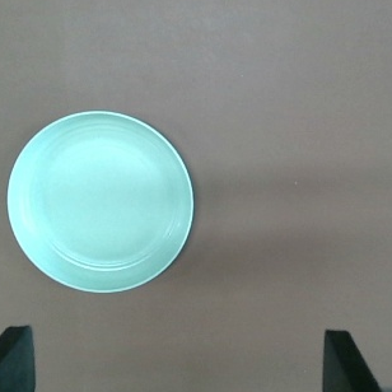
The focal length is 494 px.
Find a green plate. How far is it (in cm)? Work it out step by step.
Position in the image: (99, 200)
Edges: (8, 201), (193, 201)
Span in pixels = 193 - 8 = 185 px
True span ≈ 19.9 cm
Distance from the camera = focal length × true span / span in pixels = 494 × 19.9 / 185 = 53.1 cm
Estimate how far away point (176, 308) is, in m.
0.564
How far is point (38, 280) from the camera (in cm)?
56.2
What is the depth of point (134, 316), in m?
0.566
